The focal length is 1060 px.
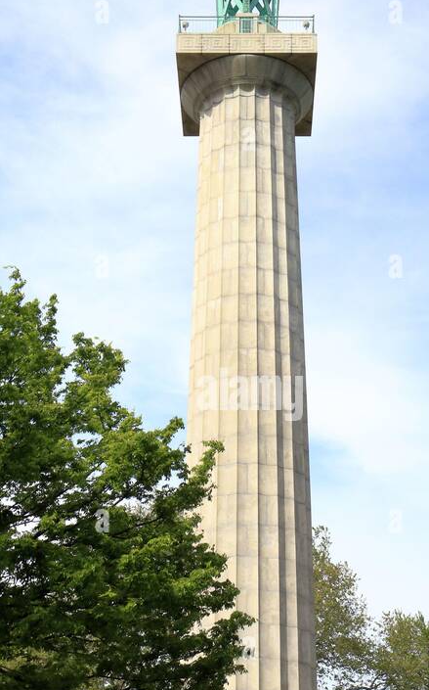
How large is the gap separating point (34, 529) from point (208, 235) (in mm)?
23309

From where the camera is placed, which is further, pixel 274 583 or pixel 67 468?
pixel 274 583

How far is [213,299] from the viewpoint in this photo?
3889 cm

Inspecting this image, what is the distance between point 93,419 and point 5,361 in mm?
2805

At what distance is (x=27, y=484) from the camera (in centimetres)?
1832

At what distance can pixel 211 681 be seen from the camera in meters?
20.3

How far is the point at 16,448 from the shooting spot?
17270 mm

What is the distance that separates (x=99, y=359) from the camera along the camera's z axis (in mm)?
22971

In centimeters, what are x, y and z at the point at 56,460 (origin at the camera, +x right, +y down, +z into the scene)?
(-265, 193, 1779)

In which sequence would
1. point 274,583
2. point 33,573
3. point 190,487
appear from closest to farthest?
point 33,573 → point 190,487 → point 274,583

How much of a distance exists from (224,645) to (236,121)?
25401 mm

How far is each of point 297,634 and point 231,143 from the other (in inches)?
737

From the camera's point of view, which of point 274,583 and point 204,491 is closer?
point 204,491

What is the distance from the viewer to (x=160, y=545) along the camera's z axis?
732 inches

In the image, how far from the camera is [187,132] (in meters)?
46.2

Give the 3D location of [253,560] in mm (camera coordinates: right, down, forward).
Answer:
(1268, 7004, 34237)

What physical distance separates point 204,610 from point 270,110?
2545 cm

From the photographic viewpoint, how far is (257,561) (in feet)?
113

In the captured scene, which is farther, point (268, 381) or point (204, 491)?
point (268, 381)

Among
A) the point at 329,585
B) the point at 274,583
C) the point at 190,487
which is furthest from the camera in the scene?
the point at 329,585

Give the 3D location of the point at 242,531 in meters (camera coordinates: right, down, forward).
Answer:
(0.93, 6.13, 34.61)

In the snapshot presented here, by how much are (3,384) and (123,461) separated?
8.37 feet

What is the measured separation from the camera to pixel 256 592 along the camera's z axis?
3386cm
